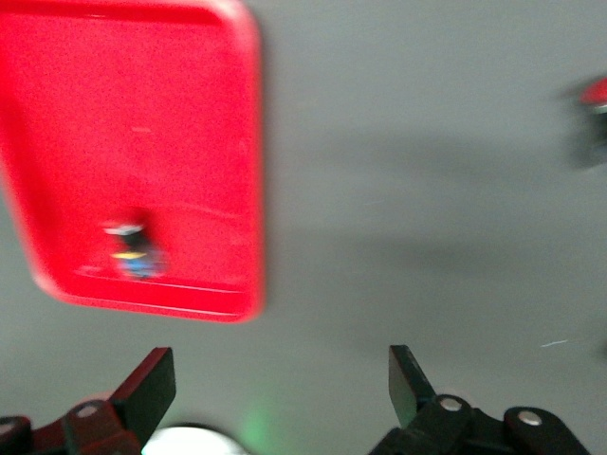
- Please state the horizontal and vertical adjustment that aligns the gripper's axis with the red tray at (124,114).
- left: 17.0 cm / up: 16.1 cm
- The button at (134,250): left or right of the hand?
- left
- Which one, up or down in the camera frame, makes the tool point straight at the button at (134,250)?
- up
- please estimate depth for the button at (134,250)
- about 40.1 cm
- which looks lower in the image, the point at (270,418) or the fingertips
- the point at (270,418)
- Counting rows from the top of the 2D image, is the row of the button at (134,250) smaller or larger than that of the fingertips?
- smaller
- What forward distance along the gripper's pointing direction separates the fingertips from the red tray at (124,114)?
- about 21.1 cm
